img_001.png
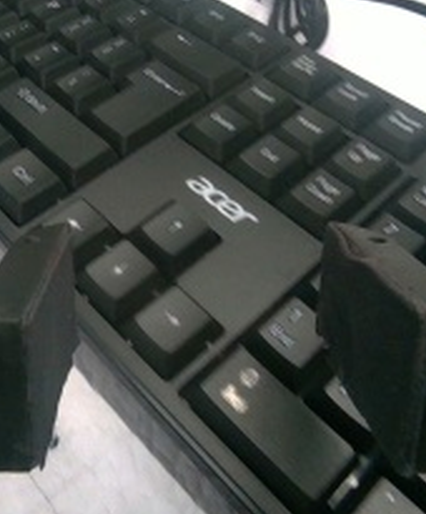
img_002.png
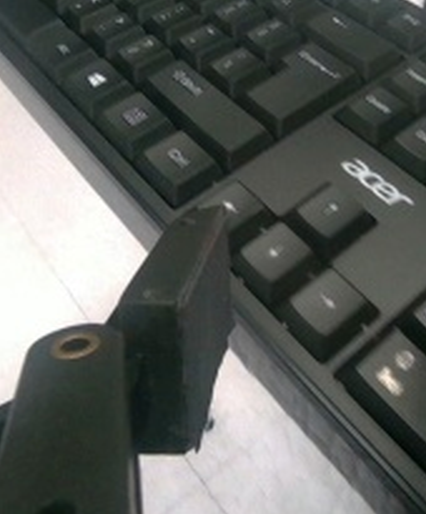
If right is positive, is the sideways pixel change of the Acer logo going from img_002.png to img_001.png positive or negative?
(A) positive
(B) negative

B

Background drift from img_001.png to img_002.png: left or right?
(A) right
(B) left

A

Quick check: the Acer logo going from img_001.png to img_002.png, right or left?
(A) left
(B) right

B

